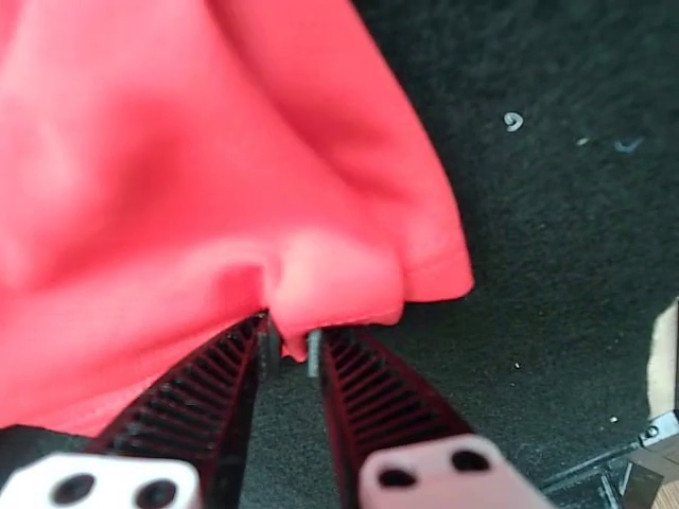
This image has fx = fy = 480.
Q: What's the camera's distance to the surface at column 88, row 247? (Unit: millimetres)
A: 113
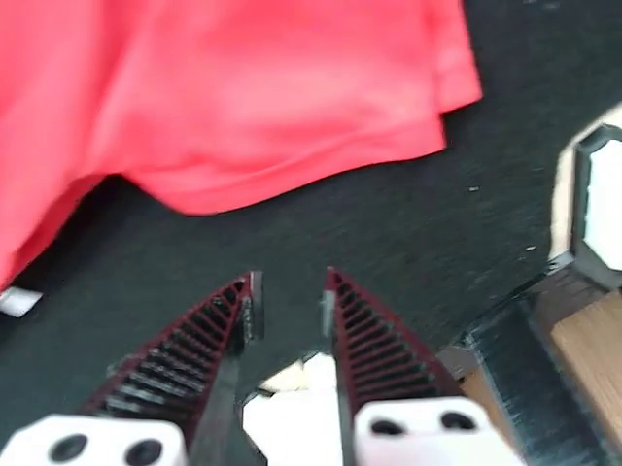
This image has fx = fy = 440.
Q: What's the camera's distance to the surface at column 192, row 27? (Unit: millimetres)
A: 157
